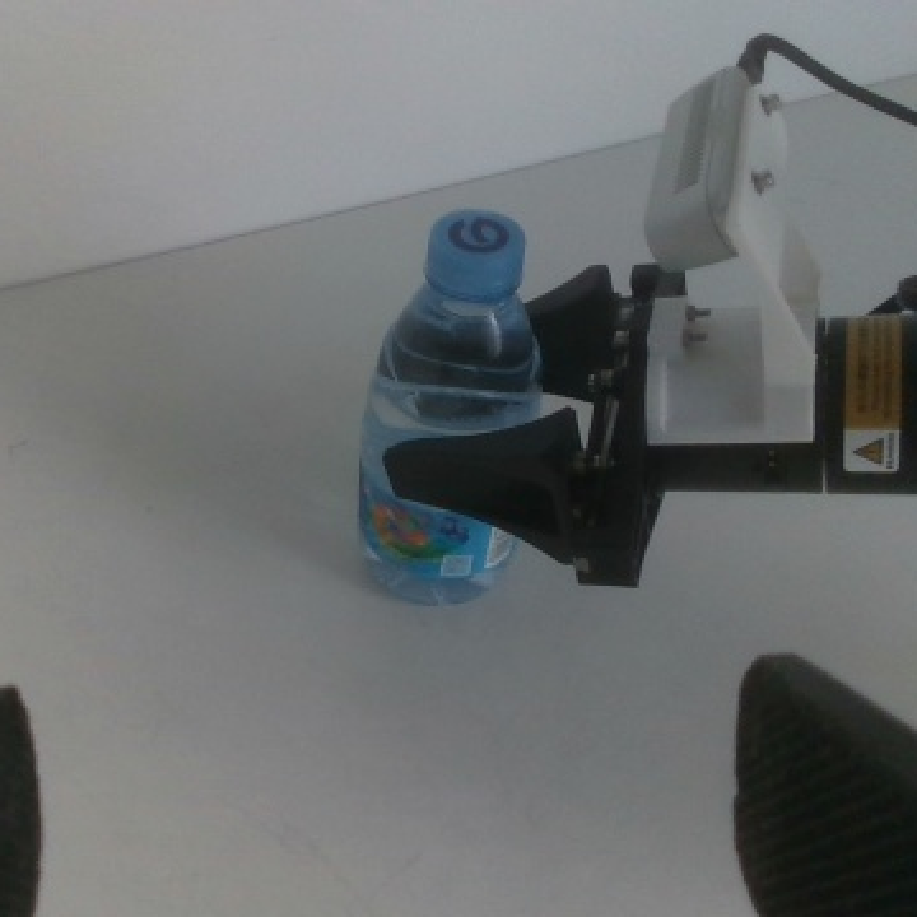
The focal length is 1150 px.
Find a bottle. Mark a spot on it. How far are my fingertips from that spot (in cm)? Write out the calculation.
Where the fingertips would meet: at (409, 741), depth ≈ 11.9 cm
Bottle: at (454, 380), depth ≈ 37.3 cm
Forward = object depth - fingertip depth = 37.3 - 11.9 = 25.4 cm
Right of the fingertips ≈ 2.3 cm
Down from the fingertips ≈ -5.6 cm
Total distance = √(forward² + right² + down²) = √(25.4² + 2.3² + (-5.6)²) = 26.1 cm
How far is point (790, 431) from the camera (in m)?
0.34
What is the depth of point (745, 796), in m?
0.12
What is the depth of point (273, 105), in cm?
58.9
